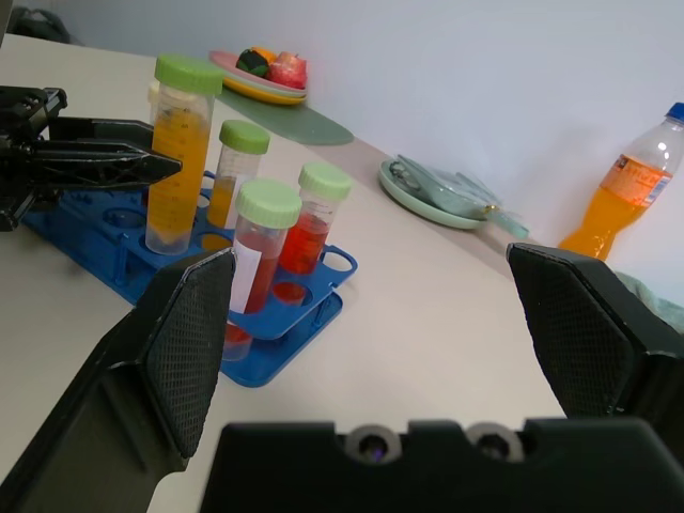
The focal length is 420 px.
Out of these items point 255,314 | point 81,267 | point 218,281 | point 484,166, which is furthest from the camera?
point 484,166

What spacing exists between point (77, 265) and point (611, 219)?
0.582 meters

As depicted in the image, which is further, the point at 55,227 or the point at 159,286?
the point at 55,227

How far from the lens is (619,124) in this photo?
575mm

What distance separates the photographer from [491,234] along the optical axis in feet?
2.087

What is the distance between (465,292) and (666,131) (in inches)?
12.10

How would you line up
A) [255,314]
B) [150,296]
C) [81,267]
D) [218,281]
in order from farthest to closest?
[81,267] → [255,314] → [218,281] → [150,296]

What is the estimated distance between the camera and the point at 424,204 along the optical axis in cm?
57.4

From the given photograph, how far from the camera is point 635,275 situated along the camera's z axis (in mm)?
596

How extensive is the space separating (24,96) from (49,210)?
68 millimetres

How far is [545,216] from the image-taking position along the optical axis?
658mm

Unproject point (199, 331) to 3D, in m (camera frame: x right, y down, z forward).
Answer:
(-0.026, 0.014, 0.080)

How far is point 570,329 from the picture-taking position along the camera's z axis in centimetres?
7.8

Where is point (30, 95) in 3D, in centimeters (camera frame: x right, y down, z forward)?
(-18.8, -9.9, 25.7)

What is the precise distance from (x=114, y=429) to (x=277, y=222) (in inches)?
6.39

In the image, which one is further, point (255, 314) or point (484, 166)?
point (484, 166)

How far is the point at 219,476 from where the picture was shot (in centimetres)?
4.5

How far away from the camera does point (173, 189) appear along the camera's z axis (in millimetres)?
250

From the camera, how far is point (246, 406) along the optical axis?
9.94 inches

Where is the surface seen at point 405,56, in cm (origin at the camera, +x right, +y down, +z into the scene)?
(12.0, -34.9, 73.4)

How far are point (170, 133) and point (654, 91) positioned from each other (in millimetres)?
613

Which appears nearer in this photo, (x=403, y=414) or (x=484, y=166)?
(x=403, y=414)

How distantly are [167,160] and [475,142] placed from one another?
58.1 centimetres
